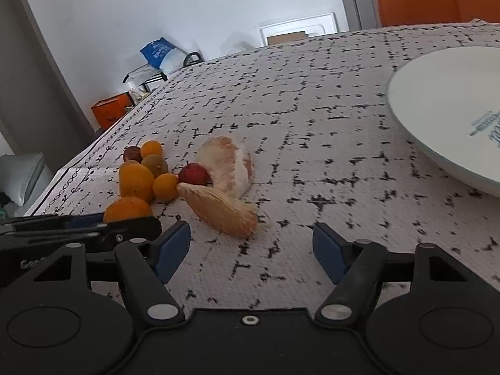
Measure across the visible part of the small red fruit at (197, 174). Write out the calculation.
Physical span ≈ 2.4 cm
Edges: (180, 171), (208, 176)
Span in the image = √((208 - 180)² + (176 - 171)²) = 28 px
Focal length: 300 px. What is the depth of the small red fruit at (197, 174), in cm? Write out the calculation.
Depth = focal length × physical span / span in the image = 300 × 2.4 / 28 = 25.7 cm
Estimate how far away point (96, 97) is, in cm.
250.5
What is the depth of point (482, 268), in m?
0.112
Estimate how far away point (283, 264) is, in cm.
16.5
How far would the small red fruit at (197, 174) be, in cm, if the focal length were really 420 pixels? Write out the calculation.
Depth = focal length × physical span / span in the image = 420 × 2.4 / 28 = 36.0 cm
